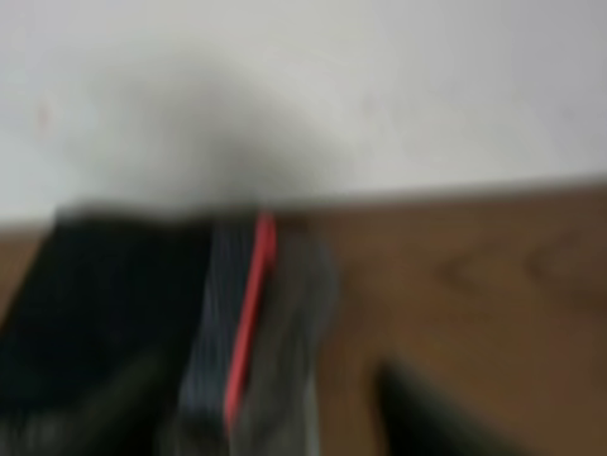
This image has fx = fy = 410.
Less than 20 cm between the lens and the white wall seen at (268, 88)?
no
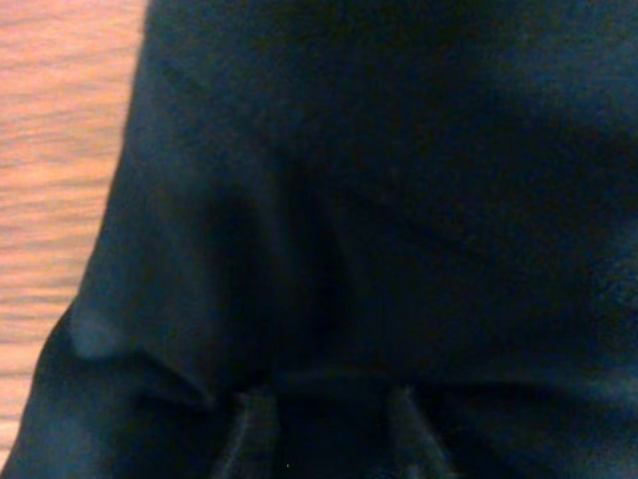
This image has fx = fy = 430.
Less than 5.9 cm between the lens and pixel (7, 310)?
no
